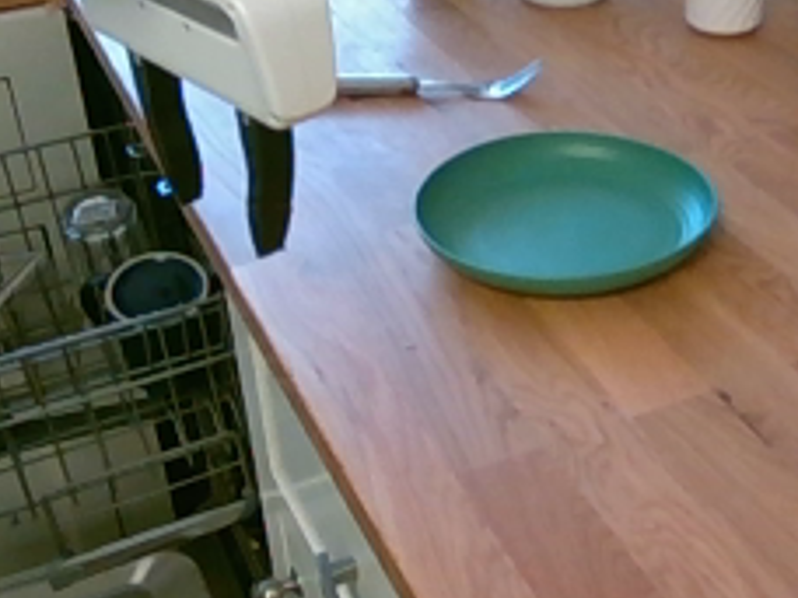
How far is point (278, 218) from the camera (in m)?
0.744
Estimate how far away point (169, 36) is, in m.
0.709
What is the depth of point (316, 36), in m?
0.659
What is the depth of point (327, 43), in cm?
66.5
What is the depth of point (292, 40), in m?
0.650
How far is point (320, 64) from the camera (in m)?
0.665
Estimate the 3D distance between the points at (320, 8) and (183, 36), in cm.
8.9
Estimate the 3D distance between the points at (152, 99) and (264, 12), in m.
0.168
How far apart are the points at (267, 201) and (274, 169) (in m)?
0.019
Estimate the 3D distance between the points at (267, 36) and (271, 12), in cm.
1.2
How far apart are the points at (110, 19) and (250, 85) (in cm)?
14.3
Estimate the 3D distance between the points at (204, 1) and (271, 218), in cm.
12.6
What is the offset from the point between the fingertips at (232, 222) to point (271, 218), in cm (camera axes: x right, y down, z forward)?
3.3, 0.0, -4.5
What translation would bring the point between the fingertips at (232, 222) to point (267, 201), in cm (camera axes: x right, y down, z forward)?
3.4, -0.9, -5.4
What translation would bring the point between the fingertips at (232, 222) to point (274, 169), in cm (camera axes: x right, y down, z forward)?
3.9, -2.5, -6.3
